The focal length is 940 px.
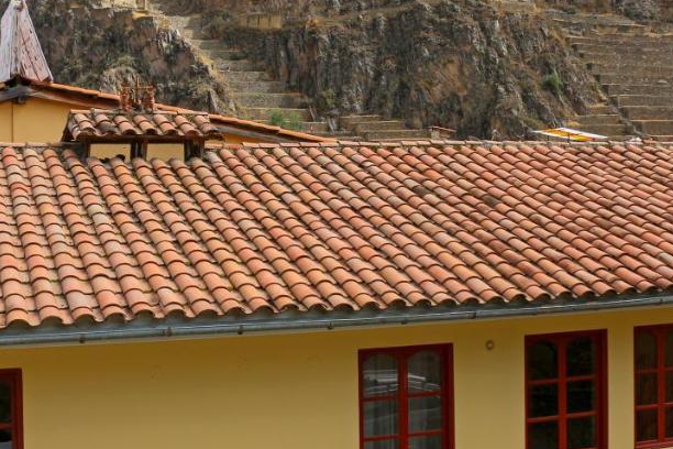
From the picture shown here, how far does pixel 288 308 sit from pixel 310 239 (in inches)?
48.1

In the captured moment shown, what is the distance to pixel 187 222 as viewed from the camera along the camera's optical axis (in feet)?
25.9

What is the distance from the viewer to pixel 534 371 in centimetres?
827

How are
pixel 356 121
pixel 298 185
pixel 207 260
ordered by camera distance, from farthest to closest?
1. pixel 356 121
2. pixel 298 185
3. pixel 207 260

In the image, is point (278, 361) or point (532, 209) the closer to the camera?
point (278, 361)

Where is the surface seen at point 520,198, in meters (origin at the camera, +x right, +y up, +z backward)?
(1.82, 0.26, -9.43)

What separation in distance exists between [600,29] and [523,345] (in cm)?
6267

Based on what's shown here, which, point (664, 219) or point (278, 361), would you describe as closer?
point (278, 361)

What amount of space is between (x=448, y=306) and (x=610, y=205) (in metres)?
3.17

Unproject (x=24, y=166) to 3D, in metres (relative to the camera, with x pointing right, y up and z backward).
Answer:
(-2.92, 0.54, -8.73)

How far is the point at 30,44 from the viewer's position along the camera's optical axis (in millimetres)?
18054

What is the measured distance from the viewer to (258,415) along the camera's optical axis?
24.1 feet

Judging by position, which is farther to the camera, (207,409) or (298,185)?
(298,185)

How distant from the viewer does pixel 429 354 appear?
7.94m

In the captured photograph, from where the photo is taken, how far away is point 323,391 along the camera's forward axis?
24.6 feet

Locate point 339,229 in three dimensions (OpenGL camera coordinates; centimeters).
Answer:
(2, -4, -811)

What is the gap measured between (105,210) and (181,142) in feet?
5.26

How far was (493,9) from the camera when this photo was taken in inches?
2314

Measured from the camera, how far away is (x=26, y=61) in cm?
1565

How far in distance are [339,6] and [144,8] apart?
1294 cm

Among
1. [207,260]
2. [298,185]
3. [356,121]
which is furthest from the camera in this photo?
[356,121]

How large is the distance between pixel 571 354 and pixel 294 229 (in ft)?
8.77

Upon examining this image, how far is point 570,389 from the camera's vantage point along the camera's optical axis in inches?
331
